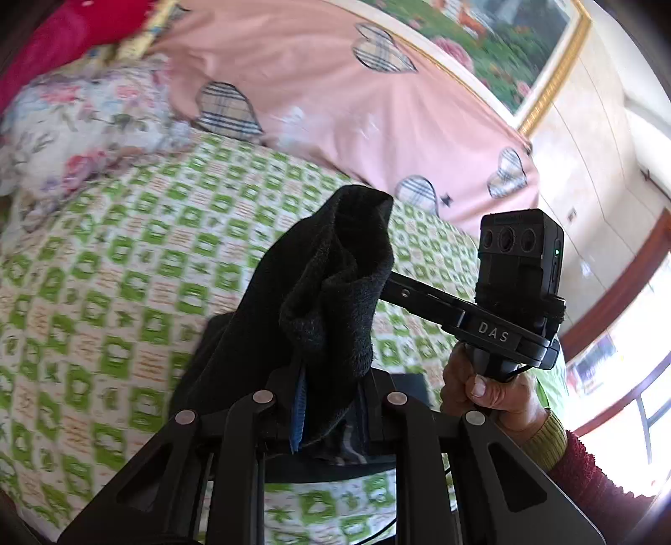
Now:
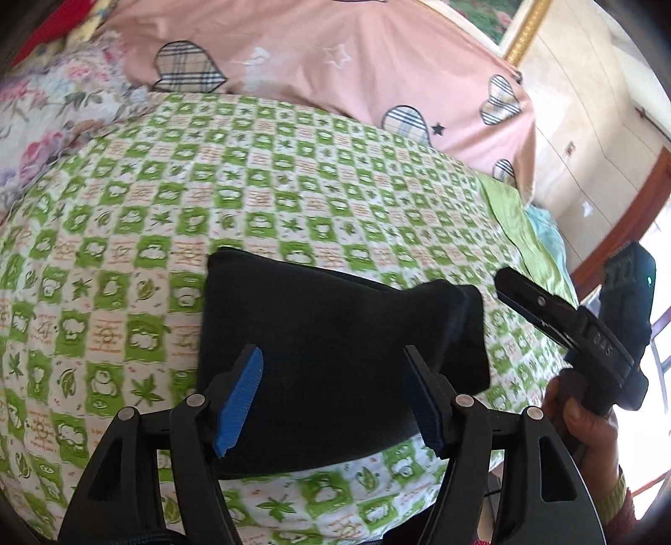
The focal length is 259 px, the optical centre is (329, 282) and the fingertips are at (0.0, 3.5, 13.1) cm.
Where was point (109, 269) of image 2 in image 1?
[153, 307]
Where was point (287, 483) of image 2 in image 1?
[290, 496]
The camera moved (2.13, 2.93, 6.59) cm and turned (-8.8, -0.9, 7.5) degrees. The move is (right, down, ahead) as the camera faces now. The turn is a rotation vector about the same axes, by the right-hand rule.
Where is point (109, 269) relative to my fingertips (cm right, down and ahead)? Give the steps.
In image 1: (153, 307)
Lens distortion: too large to triangulate
Depth by eye ≈ 18.7 cm
Right of the camera ≈ -21.8 cm
Down from the camera ≈ -1.2 cm
Offset = (right, down, depth) − fingertips = (-21.8, -1.2, 18.7) − (0.0, 3.5, 13.1) = (-21.8, -4.7, 5.6) cm
Would closing now pinch that exact spot? no
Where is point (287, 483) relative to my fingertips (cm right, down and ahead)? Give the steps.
In image 1: (290, 496)
Lens distortion: too large to triangulate
Depth by eye ≈ 14.5 cm
Right of the camera ≈ -3.1 cm
Down from the camera ≈ 14.7 cm
Offset = (right, down, depth) − fingertips = (-3.1, 14.7, 14.5) − (0.0, 3.5, 13.1) = (-3.1, 11.2, 1.4) cm
Would closing now pinch that exact spot? no
